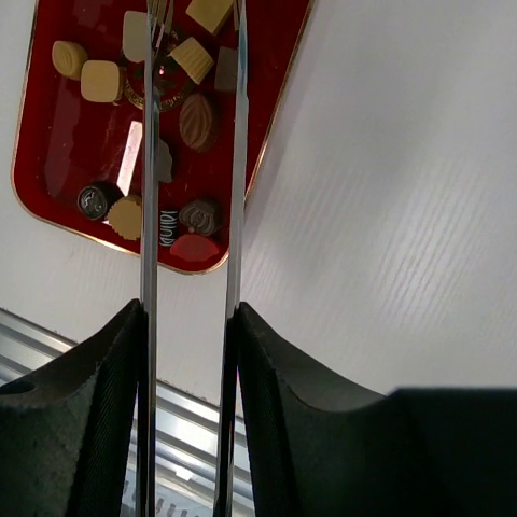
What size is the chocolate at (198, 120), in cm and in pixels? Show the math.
Physical size ≈ 3.4 cm
Edge pixels: (198, 94), (198, 151)
Apparent size = 151 - 94 = 57 px
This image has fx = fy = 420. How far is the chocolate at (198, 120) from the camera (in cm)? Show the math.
Distance = focal length × physical size / apparent size = 420 × 3.4 / 57 = 25.1 cm
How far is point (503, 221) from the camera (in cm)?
24.0
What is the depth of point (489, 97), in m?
0.228
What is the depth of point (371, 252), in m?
0.264
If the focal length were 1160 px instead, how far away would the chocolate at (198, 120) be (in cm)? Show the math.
Distance = focal length × physical size / apparent size = 1160 × 3.4 / 57 = 69.2 cm
